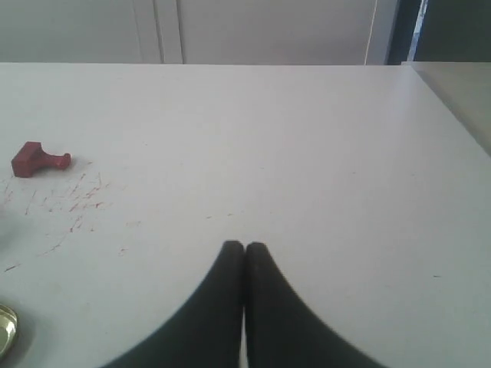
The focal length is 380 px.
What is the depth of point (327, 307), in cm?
28.6
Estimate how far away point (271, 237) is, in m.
0.346
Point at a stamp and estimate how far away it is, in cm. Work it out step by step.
Location: (38, 159)
Edge pixels: (37, 142), (43, 169)
Size in the image = sqrt((43 - 37)^2 + (169 - 142)^2) = 28 px
Physical size ≈ 3.3 cm
Depth = focal length * physical size / size in the image = 380 * 3.3 / 28 = 44.8 cm
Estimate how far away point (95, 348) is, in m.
0.267
